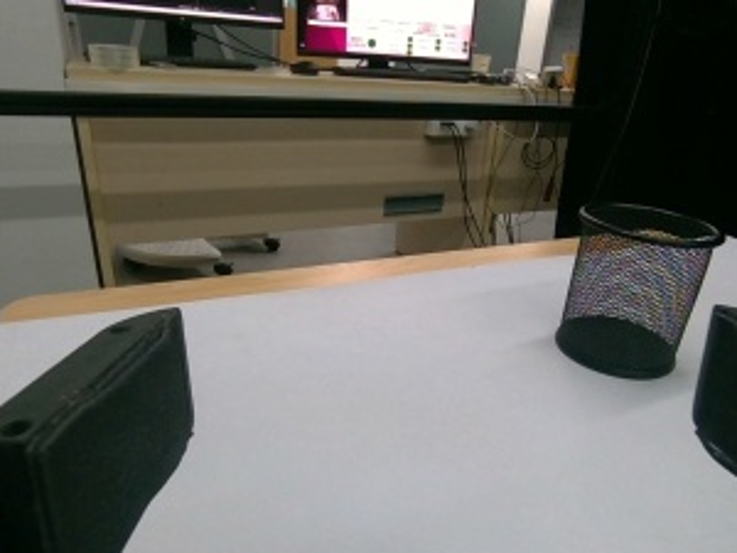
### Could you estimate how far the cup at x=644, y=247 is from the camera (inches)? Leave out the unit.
12.6

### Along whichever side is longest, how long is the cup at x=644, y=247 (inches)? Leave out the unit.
4.9

